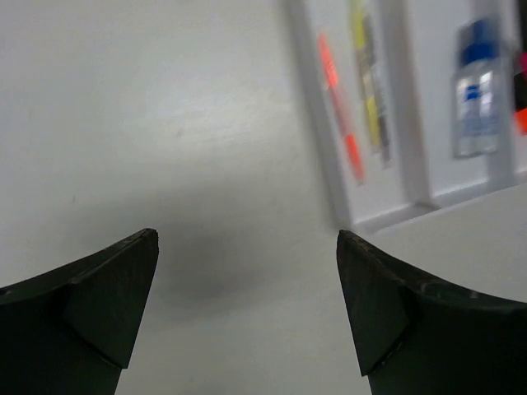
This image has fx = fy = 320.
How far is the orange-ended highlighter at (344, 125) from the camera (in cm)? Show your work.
Actual span: about 13.9 cm
Endpoints: (319, 36), (361, 181)
Span in the image = sqrt((361 - 319)^2 + (181 - 36)^2) = 151 px
Distance from the camera = focal length * actual span / span in the image = 320 * 13.9 / 151 = 29.5 cm
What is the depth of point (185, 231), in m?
0.293
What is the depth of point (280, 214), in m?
0.308
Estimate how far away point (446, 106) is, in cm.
31.8
